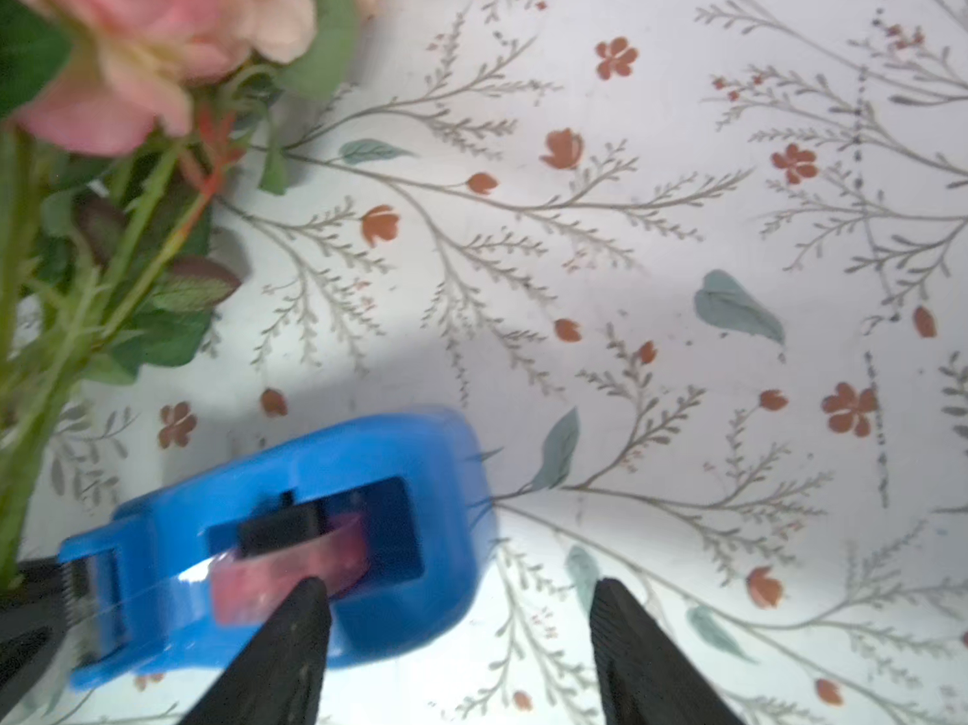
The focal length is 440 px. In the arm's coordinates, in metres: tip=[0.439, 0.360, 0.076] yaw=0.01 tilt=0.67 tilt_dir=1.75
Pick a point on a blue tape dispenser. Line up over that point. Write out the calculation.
Blue tape dispenser: pixel (350, 488)
Going straight down, the gripper lands at: (465, 597)
Error right in the picture ≈ -0.028 m
Error up in the picture ≈ 0.022 m
Picture right, in the arm's axes = (cos(yaw), sin(yaw)) = (cos(0.01), sin(0.01)) = (1.000, 0.010)
Picture up, in the arm's axes = (-sin(yaw), cos(yaw)) = (-0.010, 1.000)
Move = error right × picture right + error up × picture up = -0.028 × (1.000, 0.010) + 0.022 × (-0.010, 1.000) = (-0.028, 0.022) m
Goal = tip + move = (0.439, 0.360) + (-0.028, 0.022) = (0.411, 0.382) m
Distance to move = √((-0.028)² + 0.022²) = 0.036 m
Lined up before the move (within 0.02 m)? 0.036 ≥ 0.02, so no
